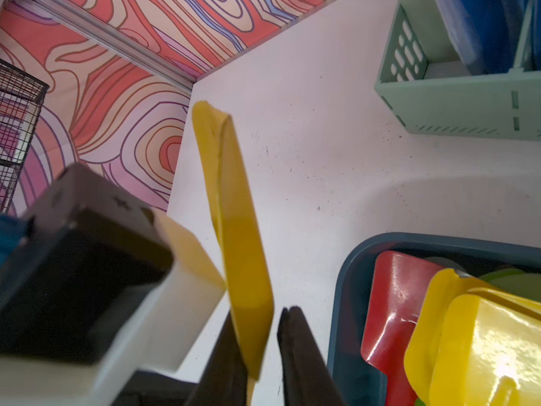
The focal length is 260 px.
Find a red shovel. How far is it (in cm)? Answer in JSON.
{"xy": [403, 273], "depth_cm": 20.1}
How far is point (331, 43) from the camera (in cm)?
37.8
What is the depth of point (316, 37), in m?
0.41
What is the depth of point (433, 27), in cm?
22.5
